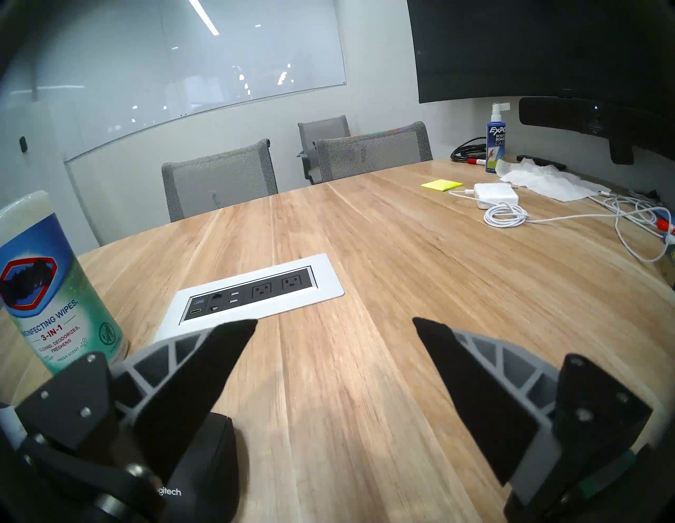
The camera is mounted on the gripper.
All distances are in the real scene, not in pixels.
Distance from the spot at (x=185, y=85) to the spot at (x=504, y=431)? approx. 2.75 m
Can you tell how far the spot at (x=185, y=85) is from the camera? approx. 1.94 m
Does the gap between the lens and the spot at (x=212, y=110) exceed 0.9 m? yep
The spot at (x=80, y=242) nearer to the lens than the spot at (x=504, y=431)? nope
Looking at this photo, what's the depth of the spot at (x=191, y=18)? approx. 1.71 m
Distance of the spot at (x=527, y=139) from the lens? approx. 0.76 m
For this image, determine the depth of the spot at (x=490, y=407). approx. 0.06 m
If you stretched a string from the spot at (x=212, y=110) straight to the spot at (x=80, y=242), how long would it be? approx. 1.67 m
